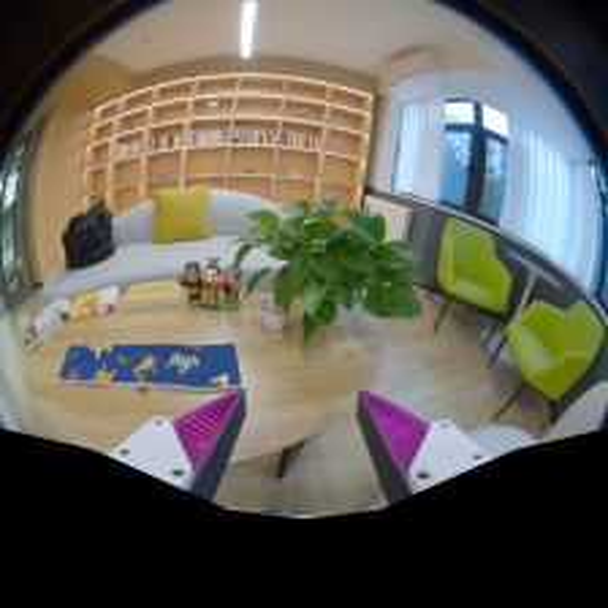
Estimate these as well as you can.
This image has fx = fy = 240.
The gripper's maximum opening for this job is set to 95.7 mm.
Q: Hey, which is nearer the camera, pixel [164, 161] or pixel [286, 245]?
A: pixel [286, 245]
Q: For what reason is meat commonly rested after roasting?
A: Resting allows the juices to redistribute, so that less liquid is lost when the meat is carved.
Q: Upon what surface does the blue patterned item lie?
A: A light wooden table
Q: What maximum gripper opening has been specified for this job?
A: The maximum gripper opening is specified as 95.7 mm.
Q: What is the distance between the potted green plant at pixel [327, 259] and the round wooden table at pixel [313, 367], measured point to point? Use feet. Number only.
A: 0.8
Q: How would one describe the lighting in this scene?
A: Bright and fairly even
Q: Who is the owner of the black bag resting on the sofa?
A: The photo does not reveal who owns the black bag.
